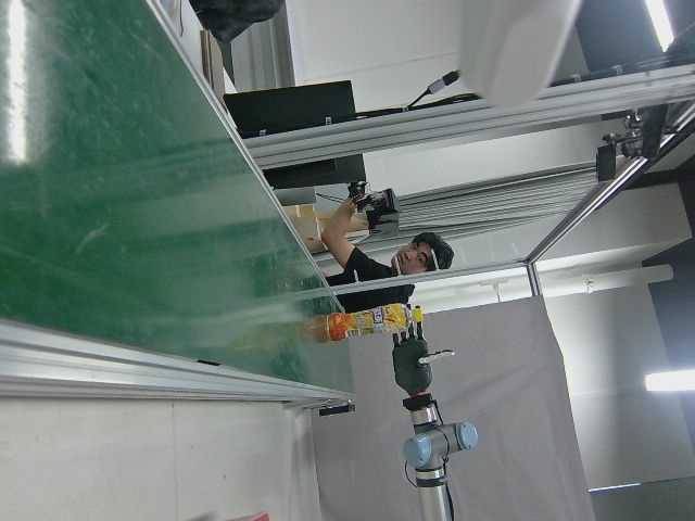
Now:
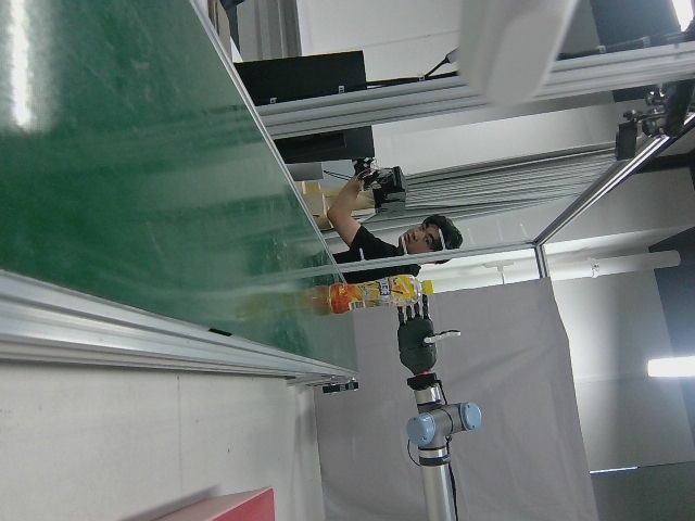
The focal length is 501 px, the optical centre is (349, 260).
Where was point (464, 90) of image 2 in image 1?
[448, 119]
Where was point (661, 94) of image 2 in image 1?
[637, 119]
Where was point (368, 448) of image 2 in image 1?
[366, 471]
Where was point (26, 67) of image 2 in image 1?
[26, 135]
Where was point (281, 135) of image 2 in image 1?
[274, 164]
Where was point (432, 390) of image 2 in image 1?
[428, 410]
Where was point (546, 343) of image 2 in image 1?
[541, 360]
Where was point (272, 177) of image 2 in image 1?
[261, 208]
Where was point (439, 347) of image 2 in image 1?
[434, 367]
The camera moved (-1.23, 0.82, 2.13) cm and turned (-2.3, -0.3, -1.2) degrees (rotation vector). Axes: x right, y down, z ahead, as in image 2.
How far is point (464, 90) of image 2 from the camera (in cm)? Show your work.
In image 1: (448, 119)
Lens distortion: small
Without the rotation = (448, 119) rotated by (2.3, 0.3, 1.2) degrees = (455, 99)
Disparity in x = 455 - 464 = -9 px, too small to triangulate
Depth by eye ≈ 78.0 cm
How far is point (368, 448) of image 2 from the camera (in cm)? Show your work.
In image 1: (366, 471)
Lens distortion: small
Without the rotation = (366, 471) rotated by (2.3, 0.3, 1.2) degrees = (364, 448)
Disparity in x = 364 - 368 = -4 px, too small to triangulate
Depth by eye ≈ 178.4 cm
